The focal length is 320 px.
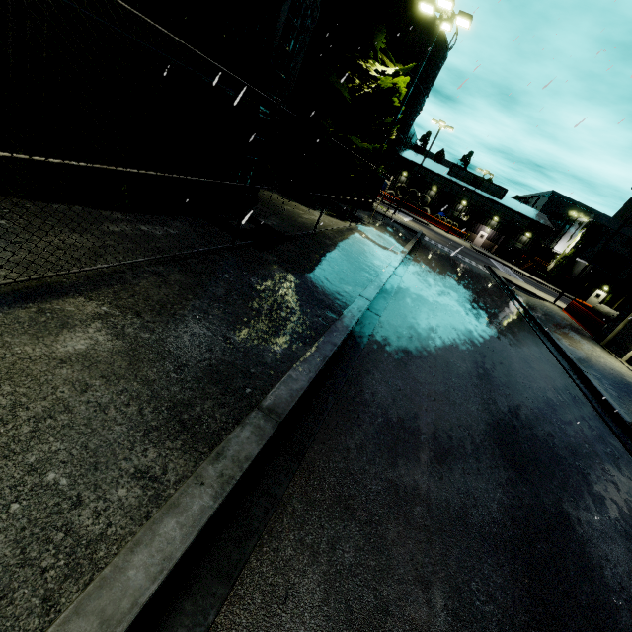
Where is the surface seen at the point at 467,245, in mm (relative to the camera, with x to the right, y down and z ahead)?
(23445, -10921, 48875)

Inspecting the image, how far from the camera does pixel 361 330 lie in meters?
6.76

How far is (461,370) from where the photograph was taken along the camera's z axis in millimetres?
7367

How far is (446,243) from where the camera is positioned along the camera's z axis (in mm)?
35875

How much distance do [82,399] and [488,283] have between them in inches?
939

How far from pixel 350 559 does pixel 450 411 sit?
3.56 meters

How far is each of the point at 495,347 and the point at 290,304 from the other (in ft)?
23.4

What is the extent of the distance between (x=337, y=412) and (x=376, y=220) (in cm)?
2242

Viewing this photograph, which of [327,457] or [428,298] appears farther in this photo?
[428,298]

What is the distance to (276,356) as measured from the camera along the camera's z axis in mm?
5152

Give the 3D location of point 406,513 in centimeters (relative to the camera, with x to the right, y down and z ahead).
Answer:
(99, 216, 347)

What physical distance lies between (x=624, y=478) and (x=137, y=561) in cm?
860

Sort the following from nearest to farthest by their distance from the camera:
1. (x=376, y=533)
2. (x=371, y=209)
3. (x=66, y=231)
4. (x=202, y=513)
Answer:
(x=202, y=513) < (x=376, y=533) < (x=66, y=231) < (x=371, y=209)

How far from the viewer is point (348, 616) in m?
2.45

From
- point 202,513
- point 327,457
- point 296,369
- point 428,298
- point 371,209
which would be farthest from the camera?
point 371,209

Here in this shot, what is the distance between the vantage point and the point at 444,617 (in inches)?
108

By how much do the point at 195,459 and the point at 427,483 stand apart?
2.80 m

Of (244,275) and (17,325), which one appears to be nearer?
(17,325)

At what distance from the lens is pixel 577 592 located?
11.6ft

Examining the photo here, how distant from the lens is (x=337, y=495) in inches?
130

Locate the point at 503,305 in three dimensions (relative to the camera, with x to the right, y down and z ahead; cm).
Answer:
(1013, -56, 1711)

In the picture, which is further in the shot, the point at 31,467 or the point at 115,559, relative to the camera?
the point at 31,467

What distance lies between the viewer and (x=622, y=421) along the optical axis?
8.49 metres
